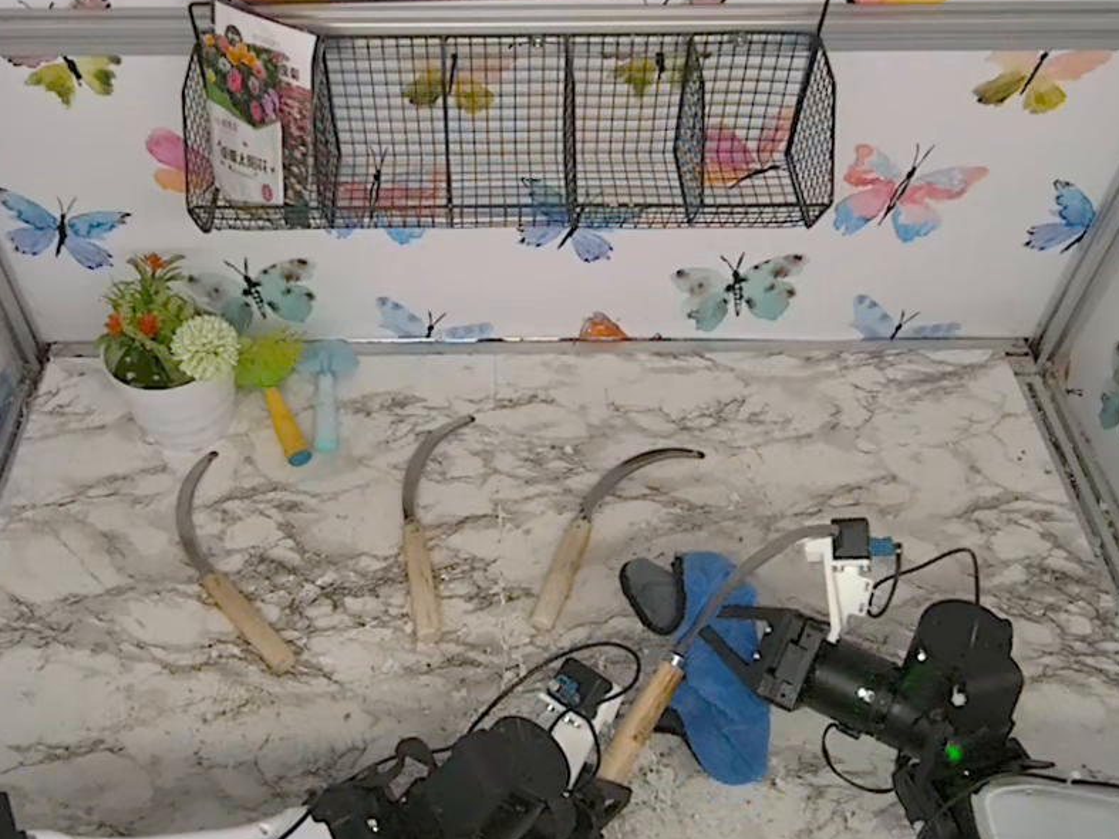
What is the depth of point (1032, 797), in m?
0.621
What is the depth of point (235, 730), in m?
0.942
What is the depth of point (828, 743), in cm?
78.4
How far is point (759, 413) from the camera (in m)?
1.174
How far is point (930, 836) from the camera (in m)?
0.688
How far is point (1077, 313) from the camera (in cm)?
119.8
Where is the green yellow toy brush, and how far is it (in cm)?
(268, 364), 120.1 cm
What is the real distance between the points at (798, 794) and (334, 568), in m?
0.469
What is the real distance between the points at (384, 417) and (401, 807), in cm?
58.5
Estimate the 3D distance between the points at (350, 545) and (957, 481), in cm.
63.0
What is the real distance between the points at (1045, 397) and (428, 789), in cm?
93.5
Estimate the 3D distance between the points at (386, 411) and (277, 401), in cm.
11.7
